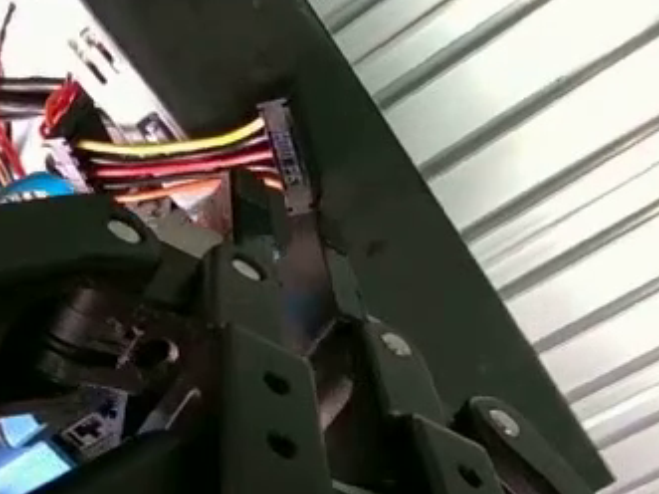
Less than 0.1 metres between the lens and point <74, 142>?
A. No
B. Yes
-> A
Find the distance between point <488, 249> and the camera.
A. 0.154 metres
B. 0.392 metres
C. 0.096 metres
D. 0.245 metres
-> B
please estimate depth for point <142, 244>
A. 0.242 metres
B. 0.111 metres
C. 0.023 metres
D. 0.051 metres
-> B
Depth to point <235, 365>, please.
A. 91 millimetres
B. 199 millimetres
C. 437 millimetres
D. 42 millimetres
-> A
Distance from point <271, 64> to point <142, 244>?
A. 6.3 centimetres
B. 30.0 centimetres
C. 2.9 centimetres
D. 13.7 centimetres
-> A
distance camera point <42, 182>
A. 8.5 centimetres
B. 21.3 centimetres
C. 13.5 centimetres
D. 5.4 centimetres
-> B
